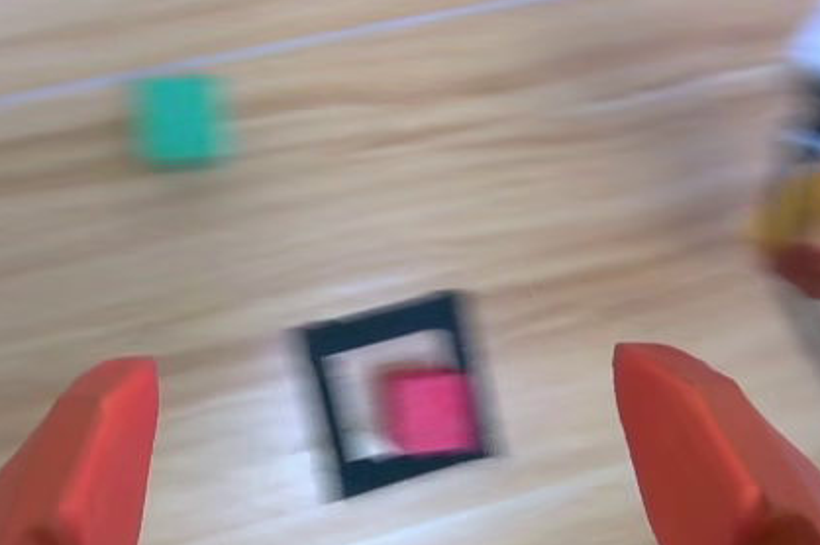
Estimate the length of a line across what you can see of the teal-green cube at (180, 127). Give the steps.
True span ≈ 4.3 cm
Opposite edges: (177, 78), (183, 167)
Apparent span = √((183 - 177)² + (167 - 78)²) = 89 px
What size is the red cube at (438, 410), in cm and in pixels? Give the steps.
True span ≈ 5.3 cm
Opposite edges: (382, 415), (472, 407)
Apparent span = √((472 - 382)² + (415 - 407)²) = 90 px
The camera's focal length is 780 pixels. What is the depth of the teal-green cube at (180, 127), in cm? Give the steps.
Distance from the camera = focal length · true span / apparent span = 780 · 4.3 / 89 = 37.7 cm
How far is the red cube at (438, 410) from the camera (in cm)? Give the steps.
Distance from the camera = focal length · true span / apparent span = 780 · 5.3 / 90 = 45.9 cm
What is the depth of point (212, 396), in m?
0.427
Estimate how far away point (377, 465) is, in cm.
44.4
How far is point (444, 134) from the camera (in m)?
0.436
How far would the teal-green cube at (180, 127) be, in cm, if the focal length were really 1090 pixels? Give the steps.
Distance from the camera = focal length · true span / apparent span = 1090 · 4.3 / 89 = 52.7 cm
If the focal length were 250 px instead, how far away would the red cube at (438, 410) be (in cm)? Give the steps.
Distance from the camera = focal length · true span / apparent span = 250 · 5.3 / 90 = 14.7 cm
